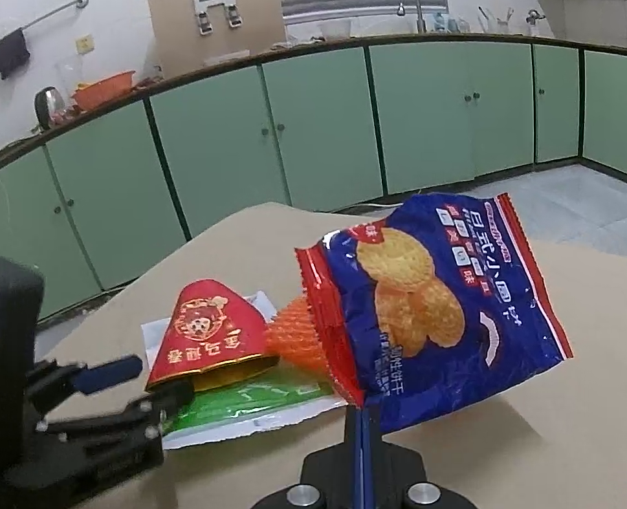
The z-distance from the camera to the spot at pixel x=50, y=174 is 1.28 metres.
By my estimate, the spot at pixel x=226, y=215 is 1.59 metres from the camera.
From the lens, the spot at pixel x=77, y=208 is about 1.37 metres away.
For the spot at pixel x=512, y=481 versus the spot at pixel x=493, y=70, closer to the camera is the spot at pixel x=512, y=481.
Between the spot at pixel x=497, y=127 and the spot at pixel x=72, y=467, the one more in the foreground is the spot at pixel x=72, y=467.
